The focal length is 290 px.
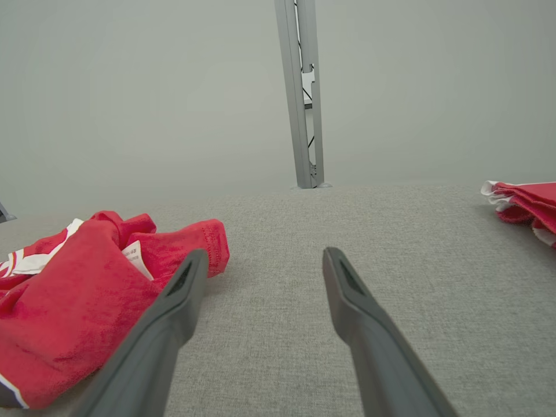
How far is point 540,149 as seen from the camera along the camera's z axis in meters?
0.607

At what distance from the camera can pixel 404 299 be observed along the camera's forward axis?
20.6 centimetres

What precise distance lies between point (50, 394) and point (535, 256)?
355mm

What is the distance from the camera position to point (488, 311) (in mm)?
187

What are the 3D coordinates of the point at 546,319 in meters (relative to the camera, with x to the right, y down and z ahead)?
(0.169, 0.070, 0.177)

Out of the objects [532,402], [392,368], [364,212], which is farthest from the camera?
[364,212]

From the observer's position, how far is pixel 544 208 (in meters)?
0.224

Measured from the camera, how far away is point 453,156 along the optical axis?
0.641 meters

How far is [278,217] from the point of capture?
1.125 ft

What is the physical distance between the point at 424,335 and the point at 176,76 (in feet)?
2.180

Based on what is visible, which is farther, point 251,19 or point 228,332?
point 251,19

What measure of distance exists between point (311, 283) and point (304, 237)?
0.070m

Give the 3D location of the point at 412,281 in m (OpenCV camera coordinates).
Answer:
(0.103, 0.056, 0.220)

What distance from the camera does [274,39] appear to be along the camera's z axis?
1.921ft

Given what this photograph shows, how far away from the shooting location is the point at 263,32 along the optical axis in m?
0.581

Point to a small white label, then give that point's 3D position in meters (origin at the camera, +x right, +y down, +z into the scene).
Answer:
[136, 258], at (-0.100, 0.035, 0.193)

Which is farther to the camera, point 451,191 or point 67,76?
point 67,76

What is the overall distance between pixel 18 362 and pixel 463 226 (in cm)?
36.2
